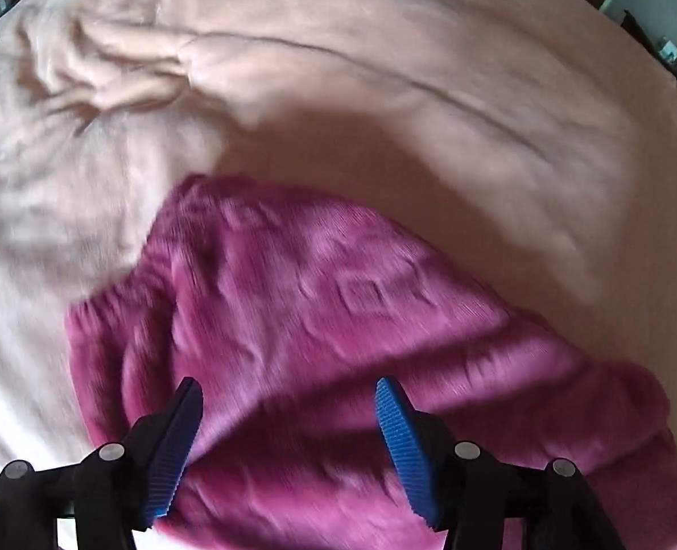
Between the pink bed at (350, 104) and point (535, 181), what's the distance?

roughly 16.7 centimeters

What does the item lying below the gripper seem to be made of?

Soft, fuzzy plush fabric

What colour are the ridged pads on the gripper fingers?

Blue

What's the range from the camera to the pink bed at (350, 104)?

roughly 26.0 centimeters

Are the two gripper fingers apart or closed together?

The two gripper fingers are apart.

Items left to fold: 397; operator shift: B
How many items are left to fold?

There are 397 items left to fold.

